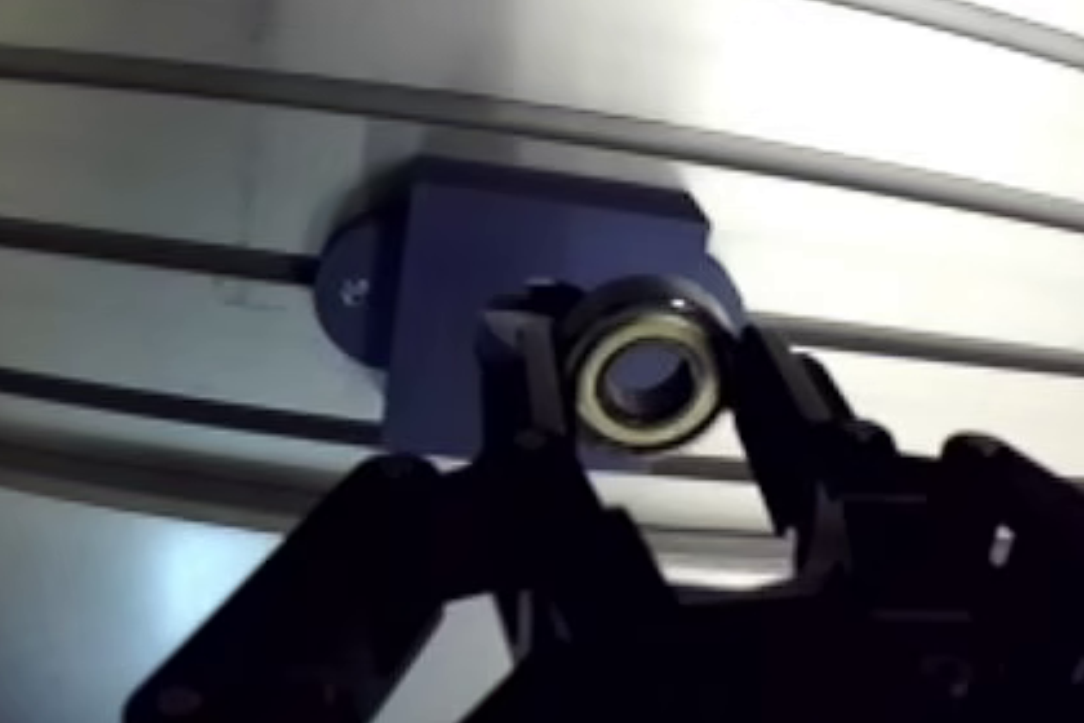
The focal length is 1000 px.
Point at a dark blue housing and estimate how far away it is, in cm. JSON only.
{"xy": [512, 254], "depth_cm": 24.4}
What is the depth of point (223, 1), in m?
0.240
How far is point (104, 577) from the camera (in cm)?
29.7
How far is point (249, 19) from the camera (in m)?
0.242
